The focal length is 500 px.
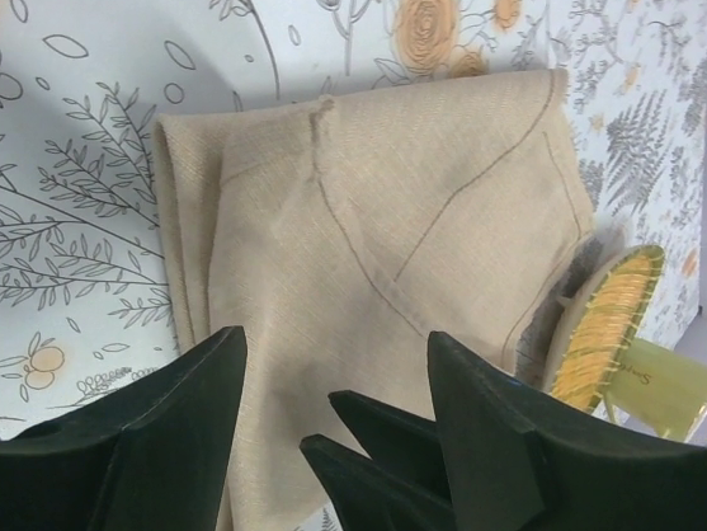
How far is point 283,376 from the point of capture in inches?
8.43

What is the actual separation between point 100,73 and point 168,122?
2.3cm

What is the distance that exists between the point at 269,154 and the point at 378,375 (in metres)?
0.157

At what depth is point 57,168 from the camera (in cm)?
14.3

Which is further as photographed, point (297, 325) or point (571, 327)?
point (571, 327)

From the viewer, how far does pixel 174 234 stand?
17.0 centimetres

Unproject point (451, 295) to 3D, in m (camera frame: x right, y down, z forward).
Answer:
(0.060, 0.018, 0.308)

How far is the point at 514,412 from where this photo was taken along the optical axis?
0.085 m

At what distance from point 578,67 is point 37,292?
1.013 ft

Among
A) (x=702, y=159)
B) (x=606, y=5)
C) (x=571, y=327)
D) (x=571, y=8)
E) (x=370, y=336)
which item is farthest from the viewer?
(x=702, y=159)

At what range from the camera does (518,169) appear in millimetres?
291

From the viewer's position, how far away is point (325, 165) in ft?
0.564

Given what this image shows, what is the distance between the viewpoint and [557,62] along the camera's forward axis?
0.290 m

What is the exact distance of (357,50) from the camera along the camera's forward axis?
0.643ft

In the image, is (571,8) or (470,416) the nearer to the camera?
(470,416)

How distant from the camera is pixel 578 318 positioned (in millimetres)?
379

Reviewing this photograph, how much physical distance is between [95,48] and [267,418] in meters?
0.153

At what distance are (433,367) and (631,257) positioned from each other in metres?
0.337

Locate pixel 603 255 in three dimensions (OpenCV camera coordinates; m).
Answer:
(0.230, -0.009, 0.462)

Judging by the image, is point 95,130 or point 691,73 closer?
point 95,130

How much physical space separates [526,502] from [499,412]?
16 millimetres

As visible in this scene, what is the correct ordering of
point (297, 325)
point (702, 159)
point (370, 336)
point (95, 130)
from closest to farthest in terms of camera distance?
point (95, 130), point (297, 325), point (370, 336), point (702, 159)

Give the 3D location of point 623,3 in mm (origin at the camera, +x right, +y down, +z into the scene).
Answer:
(166, -160, 311)
